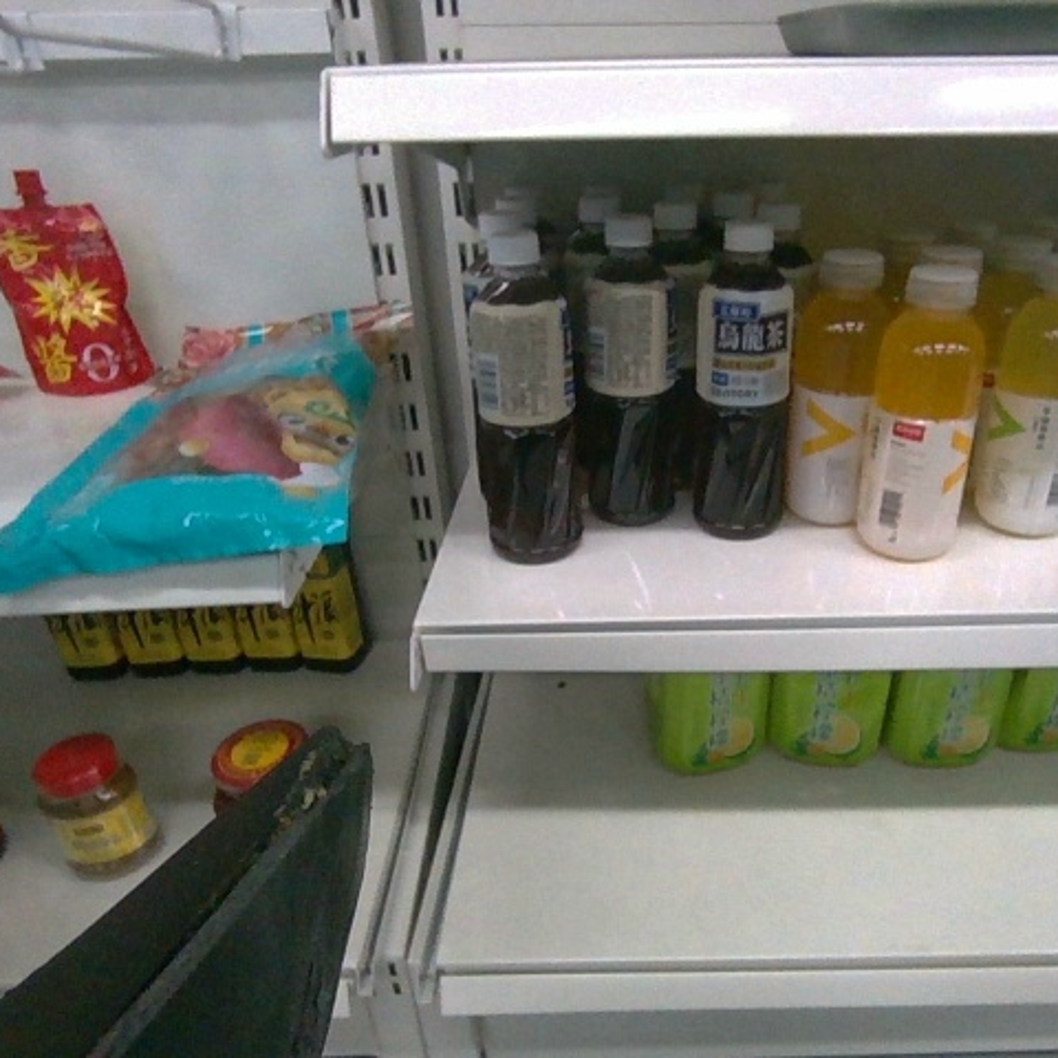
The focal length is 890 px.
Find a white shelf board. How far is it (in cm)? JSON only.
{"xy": [16, 435], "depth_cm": 67.1}
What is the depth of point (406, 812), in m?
0.756
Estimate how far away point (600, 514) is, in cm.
64.0
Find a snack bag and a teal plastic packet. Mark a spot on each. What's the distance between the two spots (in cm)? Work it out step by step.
Snack bag: at (51, 254), depth ~ 69.8 cm
Teal plastic packet: at (228, 463), depth ~ 51.4 cm
Offset across the image ~ 29.2 cm
Depth offset = 69.8 - 51.4 = 18.4 cm
Straight-line distance = sqrt(offset across the image**2 + depth offset**2) = sqrt(29.2**2 + 18.4**2) = 34.5 cm
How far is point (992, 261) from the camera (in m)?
0.589
